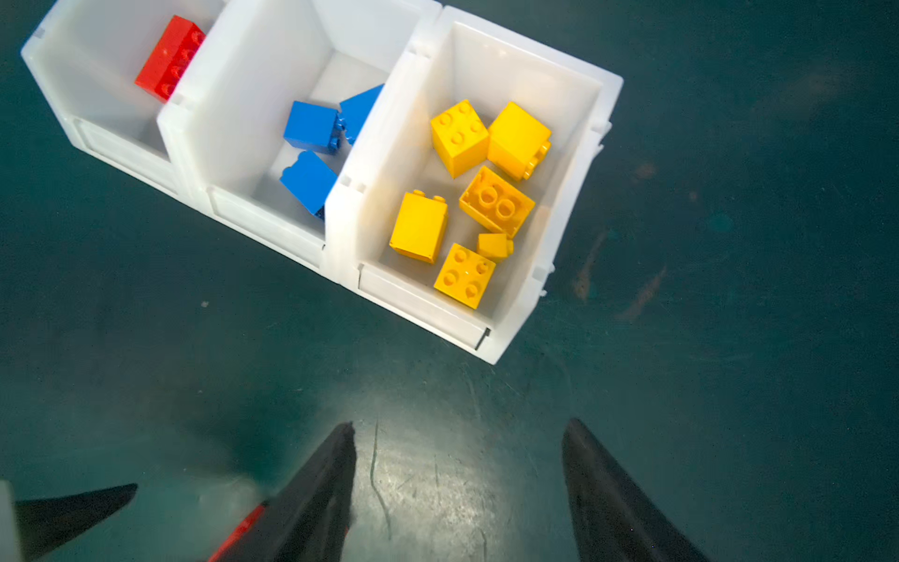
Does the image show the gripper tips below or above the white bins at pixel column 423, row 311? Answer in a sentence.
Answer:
In the image, the gripper tips are below the white bins at pixel column 423, row 311.
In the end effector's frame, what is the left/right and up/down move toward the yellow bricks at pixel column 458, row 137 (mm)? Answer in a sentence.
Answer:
The sideways and vertical offset from the gripper's axis to the yellow bricks at pixel column 458, row 137 is 6 millimeters right and 67 millimeters up.
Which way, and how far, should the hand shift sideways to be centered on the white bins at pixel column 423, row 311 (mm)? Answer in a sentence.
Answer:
To line the gripper up with the white bins at pixel column 423, row 311, it needs to move 18 millimeters left.
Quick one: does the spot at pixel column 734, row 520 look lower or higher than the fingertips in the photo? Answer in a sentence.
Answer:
In the photo, the spot at pixel column 734, row 520 appears lower than the fingertips.
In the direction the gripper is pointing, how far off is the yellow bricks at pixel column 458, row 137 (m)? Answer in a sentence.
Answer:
To be level with the yellow bricks at pixel column 458, row 137, the gripper must still advance 0.185 meters.
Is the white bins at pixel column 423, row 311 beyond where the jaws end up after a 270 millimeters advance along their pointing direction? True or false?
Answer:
False
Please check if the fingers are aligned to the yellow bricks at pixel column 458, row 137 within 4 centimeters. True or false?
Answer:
False
